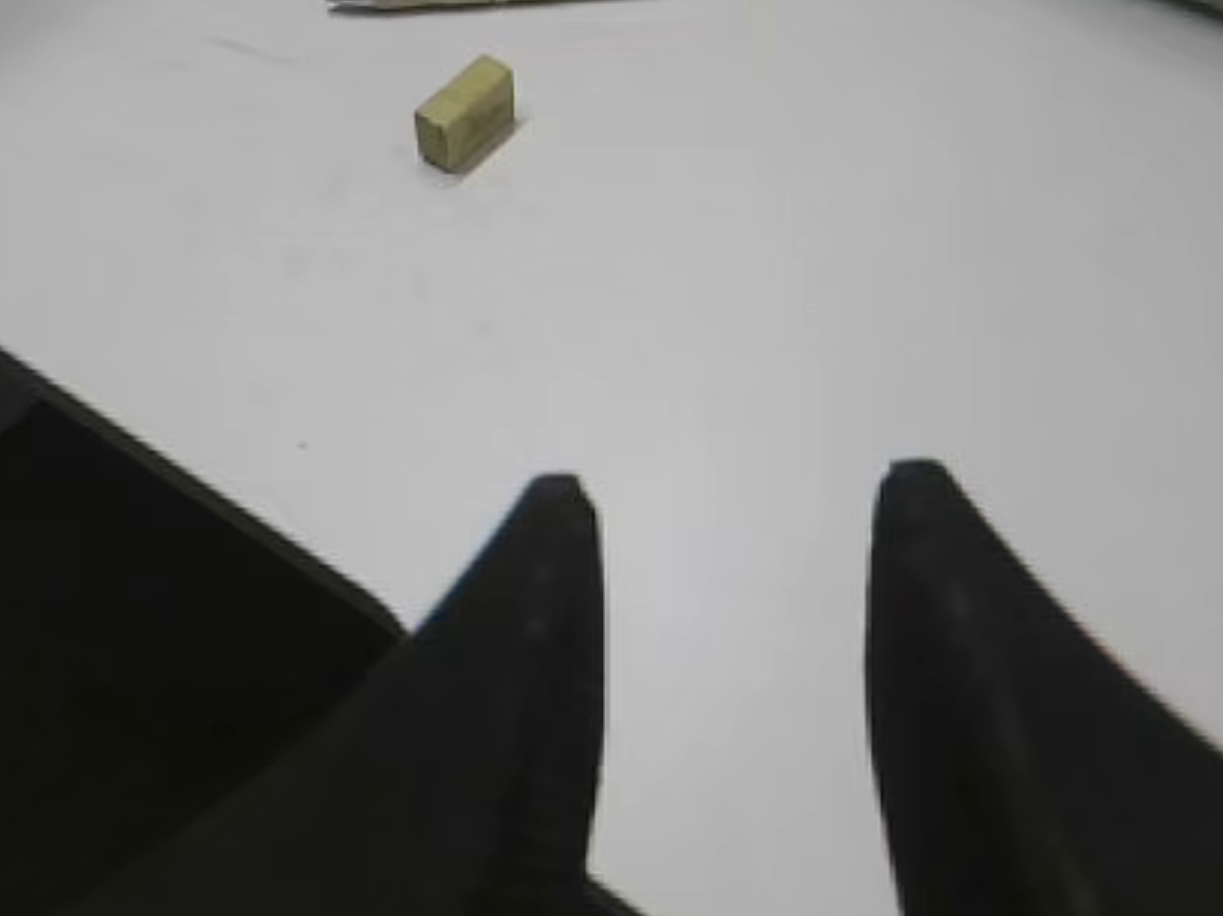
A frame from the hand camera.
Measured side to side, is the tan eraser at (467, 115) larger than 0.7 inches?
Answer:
yes
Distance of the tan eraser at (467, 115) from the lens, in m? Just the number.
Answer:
0.434
